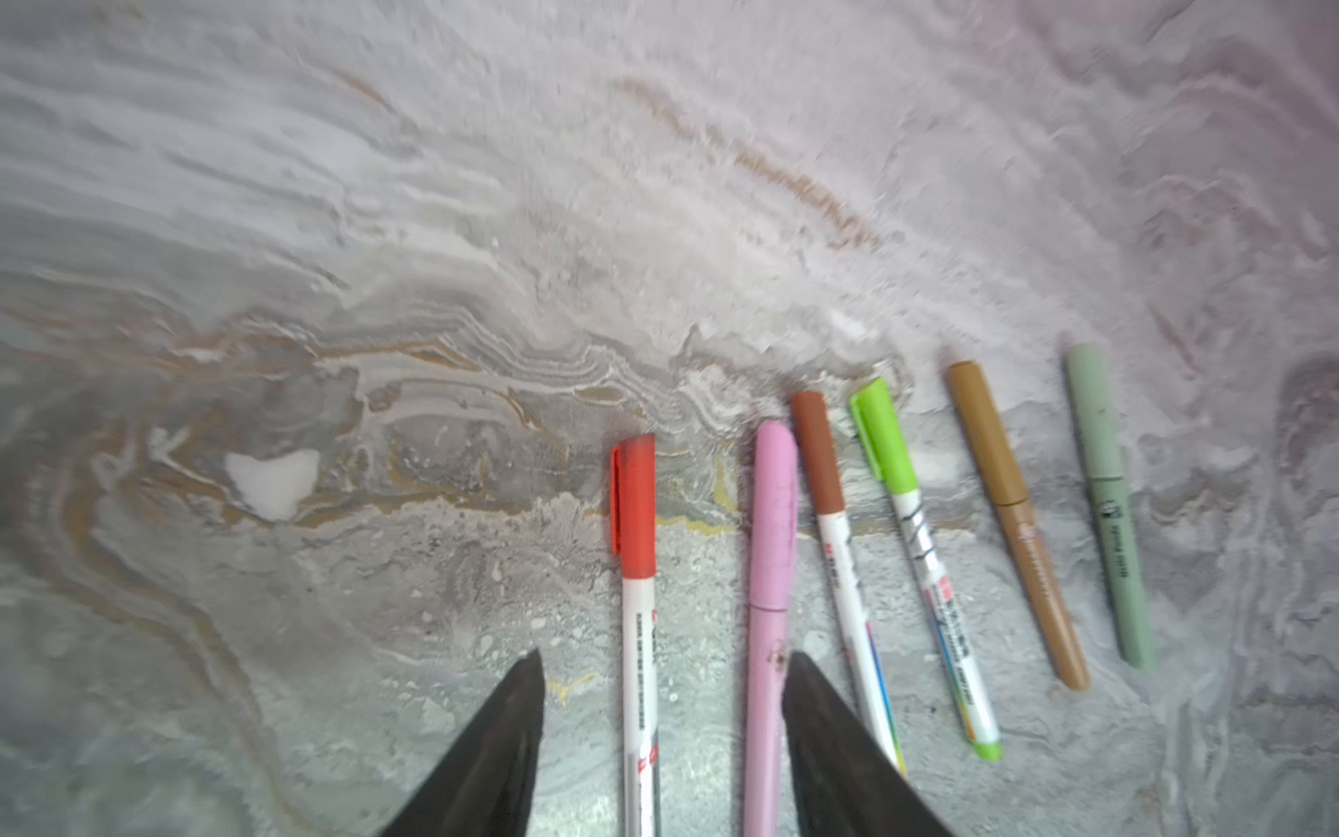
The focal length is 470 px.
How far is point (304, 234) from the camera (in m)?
0.137
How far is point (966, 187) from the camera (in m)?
0.222
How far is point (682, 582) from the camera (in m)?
0.159
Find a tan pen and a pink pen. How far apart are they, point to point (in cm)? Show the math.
Tan pen: at (969, 388), depth ≈ 19.3 cm
Pink pen: at (774, 469), depth ≈ 16.1 cm
Gap in the image plane ≈ 9.2 cm
Depth gap = 19.3 − 16.1 = 3.2 cm
Total distance = √(gap in the image plane² + depth gap²) = √(9.2² + 3.2²) = 9.7 cm
